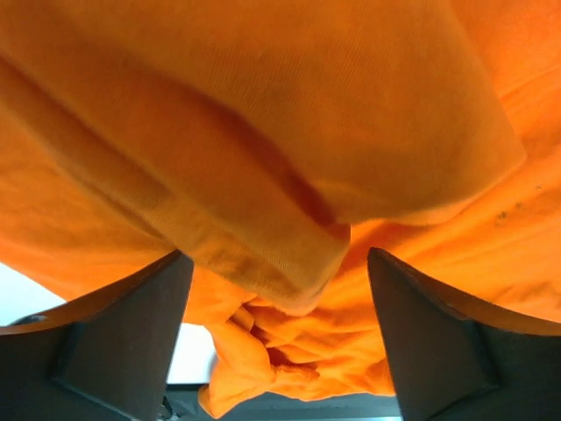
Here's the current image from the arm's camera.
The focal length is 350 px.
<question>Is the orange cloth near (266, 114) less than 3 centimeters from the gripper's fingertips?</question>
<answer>Nope.</answer>
